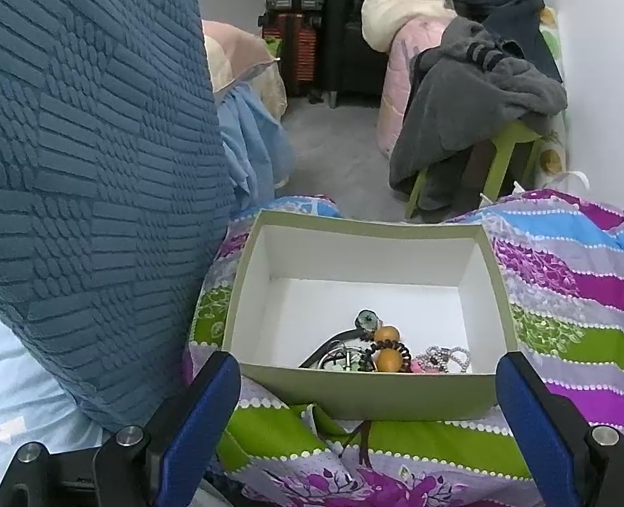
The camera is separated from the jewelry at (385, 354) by 38.0 centimetres.
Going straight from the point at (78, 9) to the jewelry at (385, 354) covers 39.7 centimetres.
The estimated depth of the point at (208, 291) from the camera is 36.1 centimetres.
